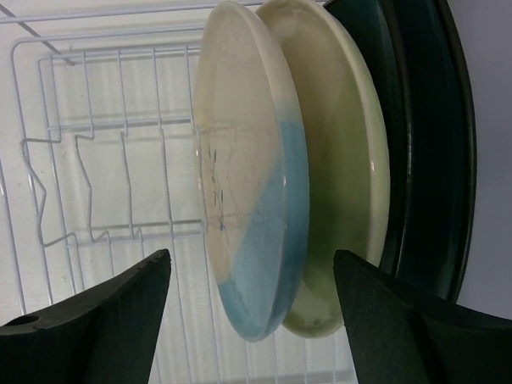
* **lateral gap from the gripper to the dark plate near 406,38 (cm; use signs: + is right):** 7
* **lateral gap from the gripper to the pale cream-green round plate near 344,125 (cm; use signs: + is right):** 4
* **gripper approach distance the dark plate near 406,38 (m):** 0.06
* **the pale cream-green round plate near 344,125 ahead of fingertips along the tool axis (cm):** 4
